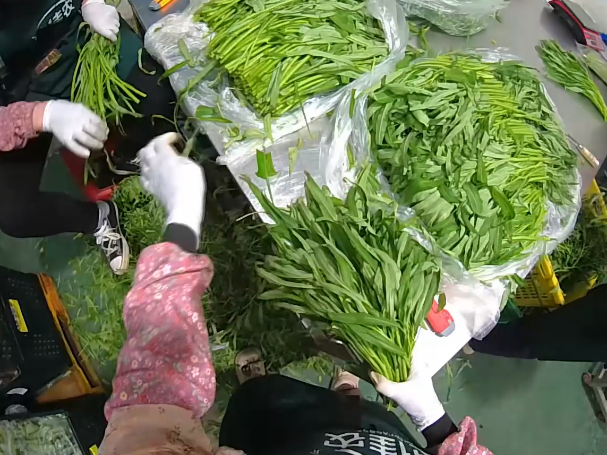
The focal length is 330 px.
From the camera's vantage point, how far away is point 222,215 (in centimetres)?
105.2

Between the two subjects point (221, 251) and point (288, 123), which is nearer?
point (288, 123)

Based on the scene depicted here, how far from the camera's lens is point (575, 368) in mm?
1292

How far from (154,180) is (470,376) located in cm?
147.0

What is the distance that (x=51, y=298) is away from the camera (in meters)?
0.973

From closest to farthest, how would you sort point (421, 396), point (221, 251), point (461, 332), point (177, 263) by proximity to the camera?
point (177, 263), point (421, 396), point (461, 332), point (221, 251)

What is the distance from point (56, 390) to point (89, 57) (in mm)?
1091

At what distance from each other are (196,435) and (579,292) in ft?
4.094

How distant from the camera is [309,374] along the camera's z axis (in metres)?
1.162

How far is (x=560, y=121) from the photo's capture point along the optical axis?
65.4 cm

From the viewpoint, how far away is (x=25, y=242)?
3.240 ft

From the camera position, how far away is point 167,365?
0.914ft

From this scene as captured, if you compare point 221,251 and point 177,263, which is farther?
point 221,251

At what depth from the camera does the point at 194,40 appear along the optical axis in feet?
1.955

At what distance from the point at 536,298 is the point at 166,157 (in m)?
1.170

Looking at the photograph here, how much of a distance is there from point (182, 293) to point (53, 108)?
1.514 feet

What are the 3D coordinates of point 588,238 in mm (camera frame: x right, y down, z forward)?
(1059, 33, 872)

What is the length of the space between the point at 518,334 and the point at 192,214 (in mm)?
1158

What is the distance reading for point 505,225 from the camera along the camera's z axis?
51.8 centimetres

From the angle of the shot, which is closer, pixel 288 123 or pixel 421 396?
pixel 421 396

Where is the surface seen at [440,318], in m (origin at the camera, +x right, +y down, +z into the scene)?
(0.226, 0.152, 0.494)

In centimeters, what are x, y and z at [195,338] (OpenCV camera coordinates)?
(-11.9, 11.9, 32.5)

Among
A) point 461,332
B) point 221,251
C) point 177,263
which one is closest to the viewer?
point 177,263
